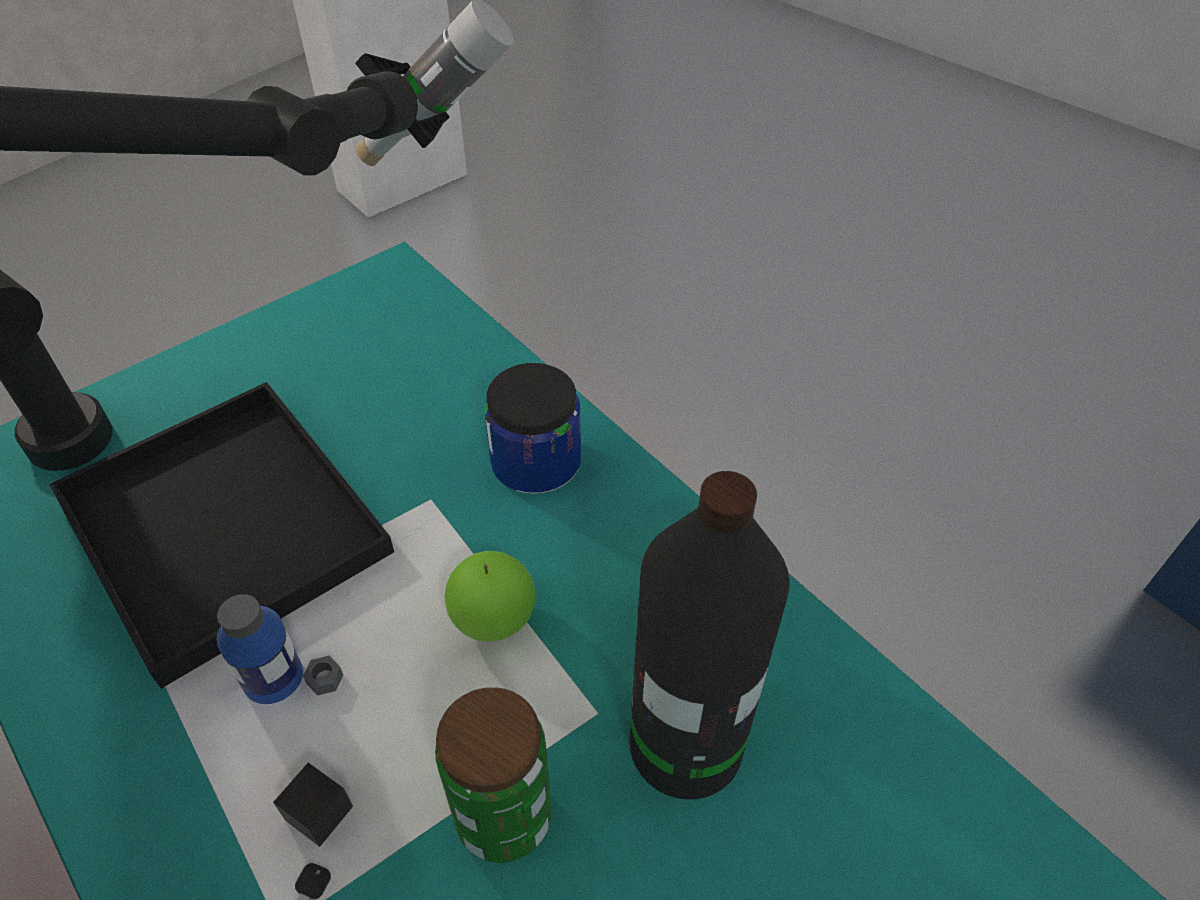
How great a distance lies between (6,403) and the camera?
2.239 meters

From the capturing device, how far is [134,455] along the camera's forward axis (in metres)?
0.909

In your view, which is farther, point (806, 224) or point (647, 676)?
point (806, 224)

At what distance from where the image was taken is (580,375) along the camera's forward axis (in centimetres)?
231.0

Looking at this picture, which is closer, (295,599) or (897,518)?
(295,599)

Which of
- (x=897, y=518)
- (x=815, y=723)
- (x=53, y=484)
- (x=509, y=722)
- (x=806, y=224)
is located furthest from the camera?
(x=806, y=224)

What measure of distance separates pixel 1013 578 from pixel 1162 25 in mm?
1992

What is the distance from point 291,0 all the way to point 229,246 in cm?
114.0

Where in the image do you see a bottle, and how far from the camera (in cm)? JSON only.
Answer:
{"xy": [449, 69], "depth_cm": 103.6}

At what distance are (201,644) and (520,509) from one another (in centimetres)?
29.3

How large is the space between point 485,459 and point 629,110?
8.149 ft

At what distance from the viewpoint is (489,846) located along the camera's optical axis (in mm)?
648

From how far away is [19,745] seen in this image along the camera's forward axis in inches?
28.91

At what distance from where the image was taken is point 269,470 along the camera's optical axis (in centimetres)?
91.3

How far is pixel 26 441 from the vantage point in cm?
89.4

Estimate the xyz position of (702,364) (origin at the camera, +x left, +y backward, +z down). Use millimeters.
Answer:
(-252, -2337, -210)

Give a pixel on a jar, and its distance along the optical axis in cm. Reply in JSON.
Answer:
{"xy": [495, 773], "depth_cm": 57.8}

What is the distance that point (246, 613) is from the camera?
0.698 meters

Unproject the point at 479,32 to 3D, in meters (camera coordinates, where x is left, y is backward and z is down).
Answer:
(0.128, -1.007, -0.442)
